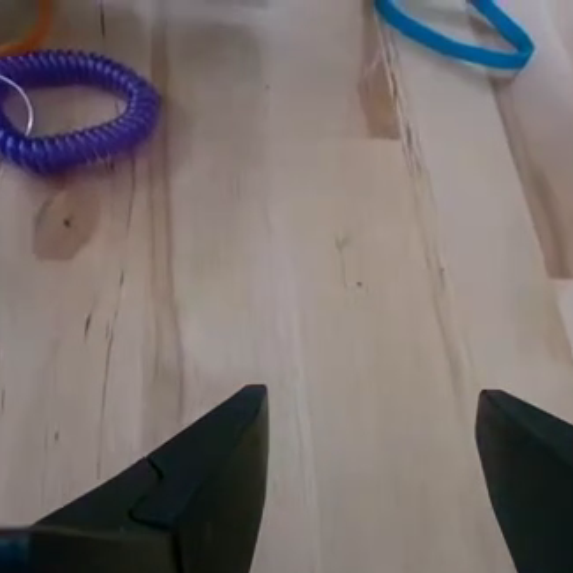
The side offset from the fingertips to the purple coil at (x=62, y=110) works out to 0.09 m left.
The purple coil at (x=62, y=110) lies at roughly 0.18 m from the camera.
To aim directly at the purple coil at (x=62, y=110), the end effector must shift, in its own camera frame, up.
